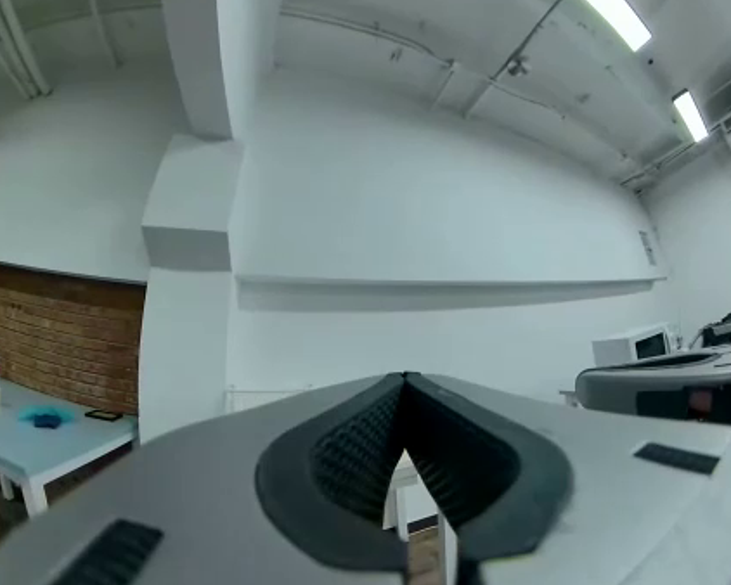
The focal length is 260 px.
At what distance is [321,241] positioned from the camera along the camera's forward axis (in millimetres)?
1324

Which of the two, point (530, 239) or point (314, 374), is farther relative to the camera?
point (530, 239)

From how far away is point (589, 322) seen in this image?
1985 millimetres

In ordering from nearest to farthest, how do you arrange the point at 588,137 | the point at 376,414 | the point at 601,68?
the point at 376,414 < the point at 601,68 < the point at 588,137

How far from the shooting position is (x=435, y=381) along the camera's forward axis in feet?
0.331

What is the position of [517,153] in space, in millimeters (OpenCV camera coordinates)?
(1429, -1298, 1998)

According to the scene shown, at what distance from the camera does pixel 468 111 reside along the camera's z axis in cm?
183.8

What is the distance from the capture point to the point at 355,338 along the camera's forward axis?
143.9cm

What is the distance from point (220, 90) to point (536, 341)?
244.9cm

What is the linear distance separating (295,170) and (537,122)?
239.9 centimetres

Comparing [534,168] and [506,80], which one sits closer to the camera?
[506,80]

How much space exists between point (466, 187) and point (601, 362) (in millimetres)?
1444

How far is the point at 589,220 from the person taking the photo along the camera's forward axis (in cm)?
212.2

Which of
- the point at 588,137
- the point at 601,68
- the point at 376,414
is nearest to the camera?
the point at 376,414

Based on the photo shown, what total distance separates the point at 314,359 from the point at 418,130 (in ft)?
5.629

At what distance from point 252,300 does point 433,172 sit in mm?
1402

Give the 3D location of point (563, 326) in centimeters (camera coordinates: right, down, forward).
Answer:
(165.5, 34.3, 187.1)

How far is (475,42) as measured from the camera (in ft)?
4.127

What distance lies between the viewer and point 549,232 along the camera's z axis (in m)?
1.847

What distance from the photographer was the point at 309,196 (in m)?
1.359

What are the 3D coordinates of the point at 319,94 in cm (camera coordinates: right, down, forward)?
(-36.5, -138.9, 153.8)

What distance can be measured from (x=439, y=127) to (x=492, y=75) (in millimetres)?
655

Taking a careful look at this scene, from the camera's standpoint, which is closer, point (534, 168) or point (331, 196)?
point (331, 196)
